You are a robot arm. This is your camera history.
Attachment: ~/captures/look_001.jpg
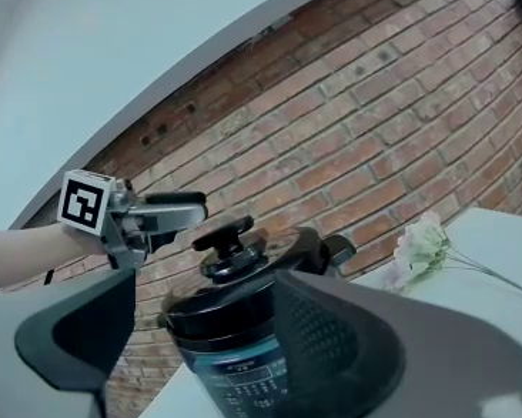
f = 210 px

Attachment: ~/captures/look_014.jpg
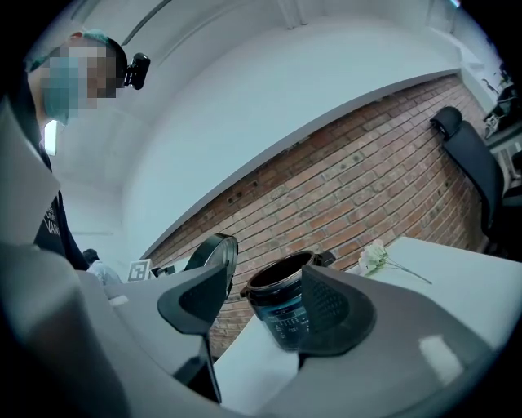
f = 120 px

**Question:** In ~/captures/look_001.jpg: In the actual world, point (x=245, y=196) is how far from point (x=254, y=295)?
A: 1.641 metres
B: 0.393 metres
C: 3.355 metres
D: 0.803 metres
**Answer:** B

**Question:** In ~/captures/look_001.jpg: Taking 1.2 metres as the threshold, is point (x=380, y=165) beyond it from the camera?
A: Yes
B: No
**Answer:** B

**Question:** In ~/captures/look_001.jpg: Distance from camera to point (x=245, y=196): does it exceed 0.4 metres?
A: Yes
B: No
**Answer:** A

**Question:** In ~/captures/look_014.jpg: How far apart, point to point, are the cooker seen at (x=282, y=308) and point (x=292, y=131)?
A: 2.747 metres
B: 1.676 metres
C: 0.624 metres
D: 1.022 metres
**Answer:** C

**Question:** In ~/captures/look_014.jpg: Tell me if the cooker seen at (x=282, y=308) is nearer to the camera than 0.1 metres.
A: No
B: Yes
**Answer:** A

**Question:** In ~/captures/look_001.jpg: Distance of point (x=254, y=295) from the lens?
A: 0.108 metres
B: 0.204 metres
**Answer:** B

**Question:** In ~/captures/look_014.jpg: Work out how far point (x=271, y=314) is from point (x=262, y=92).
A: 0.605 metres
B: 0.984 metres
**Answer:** B

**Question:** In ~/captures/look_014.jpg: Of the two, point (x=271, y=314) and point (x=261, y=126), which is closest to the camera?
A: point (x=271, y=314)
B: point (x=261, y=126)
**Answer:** A

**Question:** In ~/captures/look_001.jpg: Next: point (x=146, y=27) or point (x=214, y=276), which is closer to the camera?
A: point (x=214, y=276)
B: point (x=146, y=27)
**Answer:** A

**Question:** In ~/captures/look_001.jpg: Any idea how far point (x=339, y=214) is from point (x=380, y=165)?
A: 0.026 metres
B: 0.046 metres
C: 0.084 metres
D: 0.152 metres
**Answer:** D

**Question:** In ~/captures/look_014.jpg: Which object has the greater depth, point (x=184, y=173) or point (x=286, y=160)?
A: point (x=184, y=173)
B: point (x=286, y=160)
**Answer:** A

